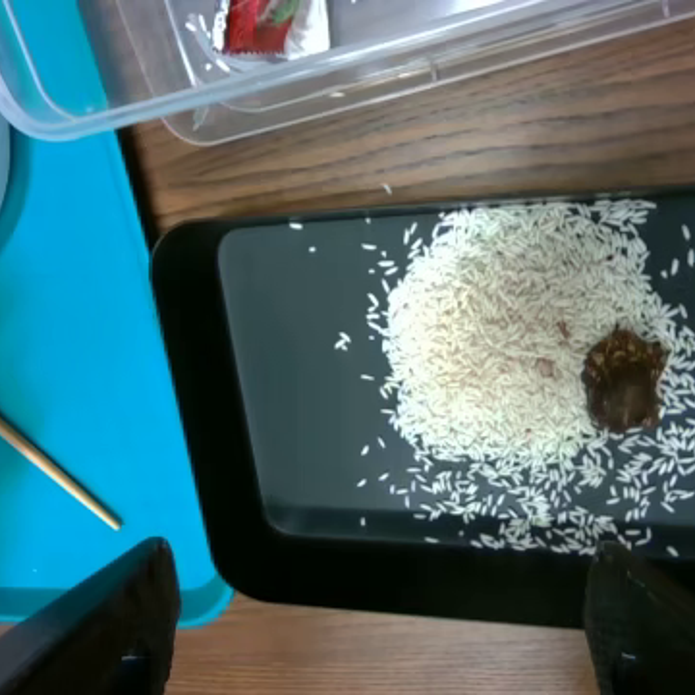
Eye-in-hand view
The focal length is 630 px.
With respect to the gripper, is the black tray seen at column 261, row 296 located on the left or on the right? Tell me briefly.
Going by the photo, left.

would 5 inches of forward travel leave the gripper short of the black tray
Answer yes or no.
yes

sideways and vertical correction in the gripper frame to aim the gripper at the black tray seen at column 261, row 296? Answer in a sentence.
The gripper should go 2.2 inches to the left and 1.2 inches down.

